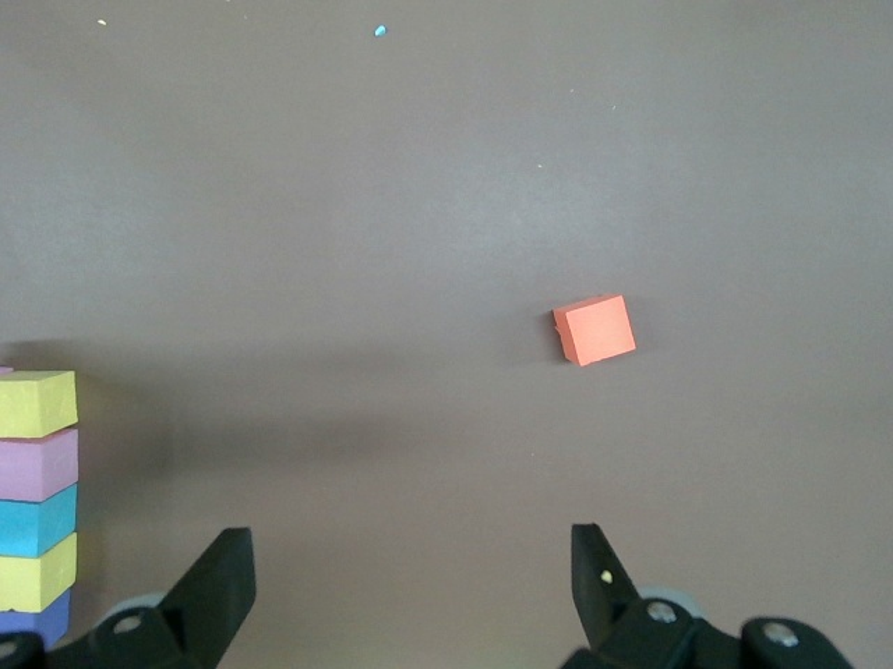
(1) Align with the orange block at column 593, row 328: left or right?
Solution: The answer is right.
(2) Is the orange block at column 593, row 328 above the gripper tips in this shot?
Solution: Yes.
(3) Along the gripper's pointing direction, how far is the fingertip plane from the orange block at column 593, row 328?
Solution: Around 15.4in to go.
